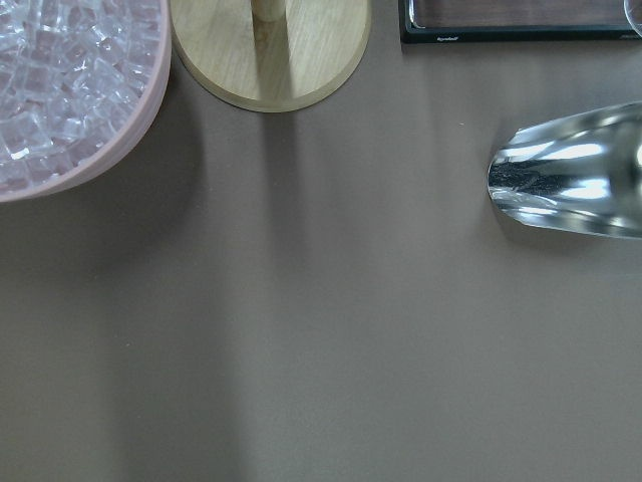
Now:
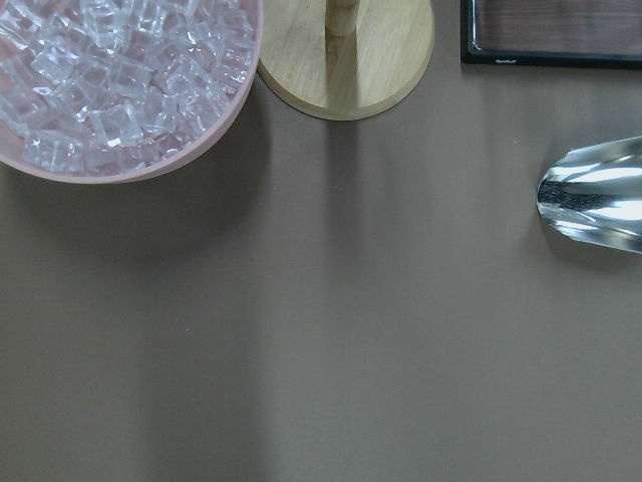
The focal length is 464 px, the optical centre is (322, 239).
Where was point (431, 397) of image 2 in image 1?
[389, 396]
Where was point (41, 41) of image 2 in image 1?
out of view
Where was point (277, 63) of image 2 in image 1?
[202, 54]
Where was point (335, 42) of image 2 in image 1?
[264, 29]
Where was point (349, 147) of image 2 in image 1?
[287, 140]
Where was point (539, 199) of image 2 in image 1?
[490, 183]
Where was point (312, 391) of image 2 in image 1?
[264, 399]
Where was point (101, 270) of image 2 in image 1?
[30, 288]
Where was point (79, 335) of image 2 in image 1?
[12, 359]
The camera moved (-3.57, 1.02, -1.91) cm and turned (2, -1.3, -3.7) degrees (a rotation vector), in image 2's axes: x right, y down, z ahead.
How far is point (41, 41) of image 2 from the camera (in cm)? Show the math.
In image 1: out of view, so can't triangulate
Depth by eye ≈ 31.6 cm
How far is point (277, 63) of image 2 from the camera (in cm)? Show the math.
In image 1: (202, 54)
Lens distortion: small
With the camera's turn undone = (202, 54) rotated by (-2, 1.3, 3.7) degrees = (226, 67)
Disparity in x = 226 - 277 = -51 px
Pixels from centre = 226 - 322 = -96 px
Depth = (focal length × move right - pixels from centre × move ahead) / disparity = (464 × (-3.57) - (-96) × (-1.91)) / (-51) = (-1656.48 - 183.36) / (-51) = -1839.84 / (-51) = 36.1 cm
